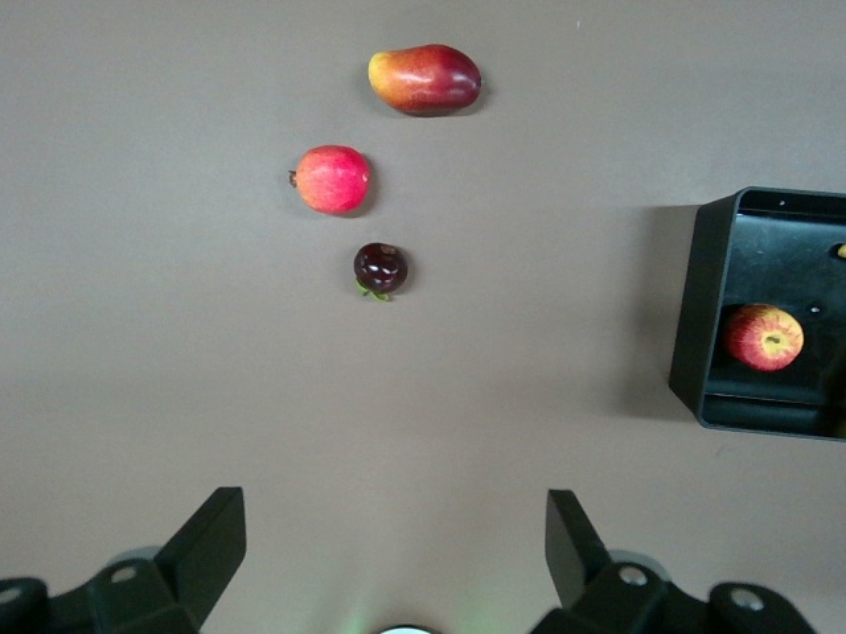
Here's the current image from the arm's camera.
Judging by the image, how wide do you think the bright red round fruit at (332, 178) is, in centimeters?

Approximately 7.7 cm.

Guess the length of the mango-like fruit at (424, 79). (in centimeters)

Approximately 11.5 cm.

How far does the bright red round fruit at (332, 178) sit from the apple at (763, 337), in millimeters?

Approximately 485 mm.

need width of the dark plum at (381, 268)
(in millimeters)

Approximately 59 mm.

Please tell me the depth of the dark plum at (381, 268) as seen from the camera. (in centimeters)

Approximately 56.5 cm.

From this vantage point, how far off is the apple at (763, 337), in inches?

Approximately 21.2 in.

